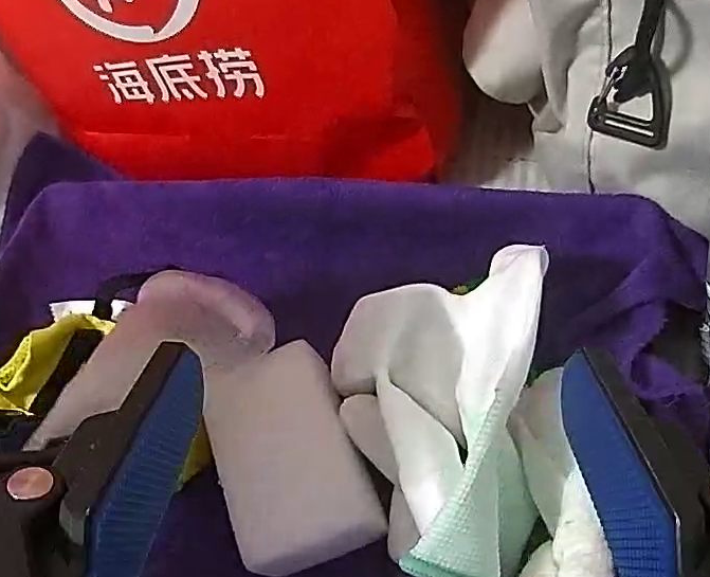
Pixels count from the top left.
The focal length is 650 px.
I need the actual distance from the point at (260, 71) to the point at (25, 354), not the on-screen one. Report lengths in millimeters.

165 millimeters.

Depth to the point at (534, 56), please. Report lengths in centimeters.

25.2 centimeters.

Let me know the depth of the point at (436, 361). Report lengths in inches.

8.1 inches.

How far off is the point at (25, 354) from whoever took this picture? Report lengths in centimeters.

26.8 centimeters.

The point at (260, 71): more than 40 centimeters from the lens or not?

No.

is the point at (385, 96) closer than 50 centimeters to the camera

Yes.

